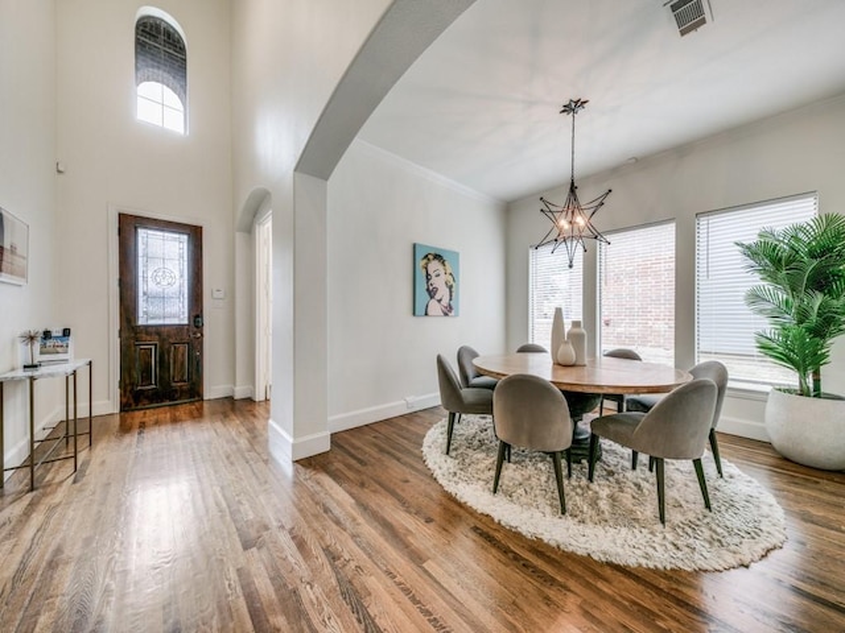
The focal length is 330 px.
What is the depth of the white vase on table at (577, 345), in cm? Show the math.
Edges: (576, 320), (576, 365)
Actual size ≈ 37.8 cm
Apparent size = 365 - 320 = 45 px
Distance = focal length * actual size / apparent size = 330 * 37.8 / 45 = 277.2 cm
